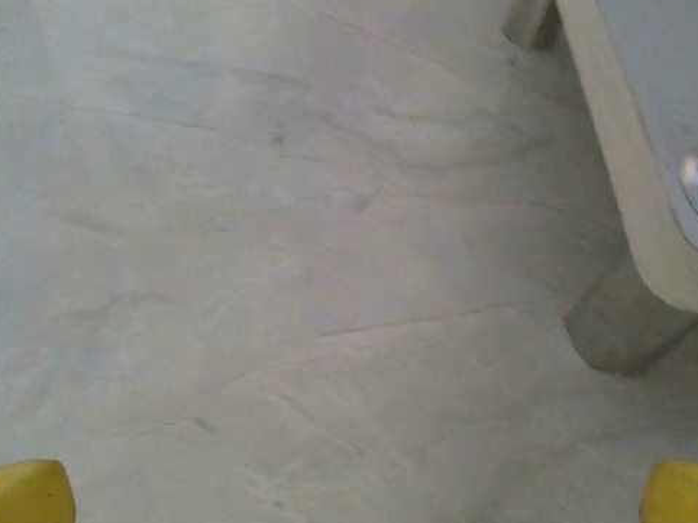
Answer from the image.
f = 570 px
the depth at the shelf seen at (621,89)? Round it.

~5 in

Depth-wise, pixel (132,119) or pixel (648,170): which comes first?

Pixel (648,170)

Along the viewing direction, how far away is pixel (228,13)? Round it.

~10 in

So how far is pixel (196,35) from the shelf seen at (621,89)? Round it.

~7 in

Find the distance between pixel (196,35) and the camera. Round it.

~9 in

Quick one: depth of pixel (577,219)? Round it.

~8 in

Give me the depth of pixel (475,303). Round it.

~7 in

